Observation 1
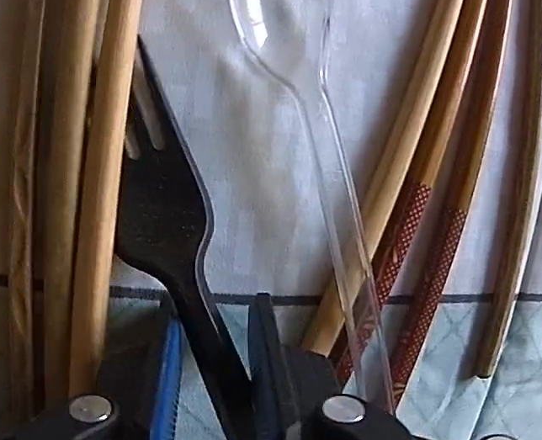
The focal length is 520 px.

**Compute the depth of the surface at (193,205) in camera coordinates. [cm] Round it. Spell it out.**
twelve centimetres

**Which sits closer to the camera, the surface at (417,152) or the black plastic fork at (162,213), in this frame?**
the black plastic fork at (162,213)

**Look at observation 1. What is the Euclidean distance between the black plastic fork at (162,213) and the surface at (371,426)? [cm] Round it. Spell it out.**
seven centimetres

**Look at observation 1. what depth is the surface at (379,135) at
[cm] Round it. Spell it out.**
fourteen centimetres

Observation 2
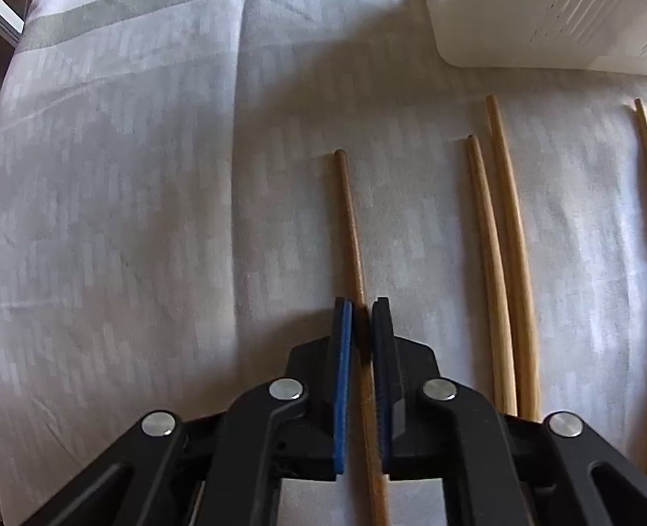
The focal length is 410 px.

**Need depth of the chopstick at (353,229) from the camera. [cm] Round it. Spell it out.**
thirteen centimetres

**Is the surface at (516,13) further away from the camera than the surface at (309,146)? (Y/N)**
N

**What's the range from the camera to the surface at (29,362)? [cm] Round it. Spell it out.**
fourteen centimetres

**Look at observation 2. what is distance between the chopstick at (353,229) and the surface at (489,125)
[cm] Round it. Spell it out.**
six centimetres

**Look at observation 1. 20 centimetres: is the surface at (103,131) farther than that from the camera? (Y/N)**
N

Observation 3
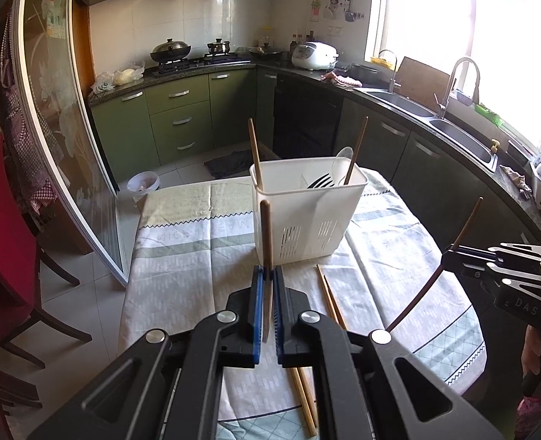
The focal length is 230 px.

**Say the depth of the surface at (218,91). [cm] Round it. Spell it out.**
one hundred forty-seven centimetres

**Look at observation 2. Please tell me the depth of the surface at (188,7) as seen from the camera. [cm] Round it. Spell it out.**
fifteen centimetres

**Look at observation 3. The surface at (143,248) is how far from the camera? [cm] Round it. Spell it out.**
thirty-six centimetres

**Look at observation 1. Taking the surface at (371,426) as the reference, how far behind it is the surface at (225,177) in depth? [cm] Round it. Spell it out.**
five centimetres

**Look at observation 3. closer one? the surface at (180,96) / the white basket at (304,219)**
the white basket at (304,219)

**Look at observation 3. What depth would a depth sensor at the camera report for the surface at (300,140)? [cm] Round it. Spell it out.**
one hundred forty-five centimetres

